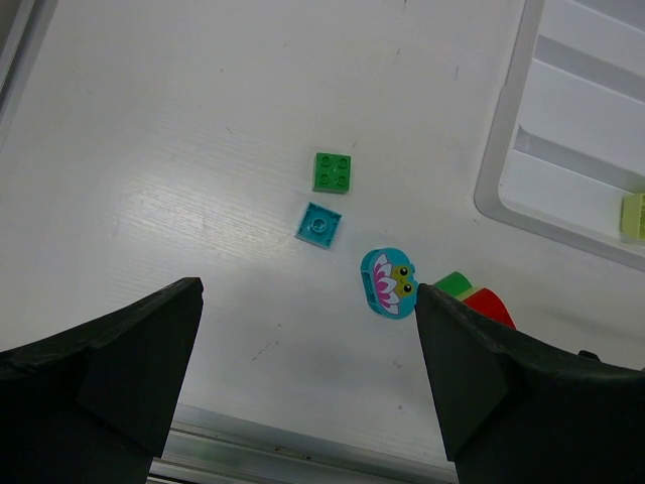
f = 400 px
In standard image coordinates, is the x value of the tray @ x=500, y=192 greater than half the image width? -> Yes
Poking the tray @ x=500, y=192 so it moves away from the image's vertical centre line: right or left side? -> Left
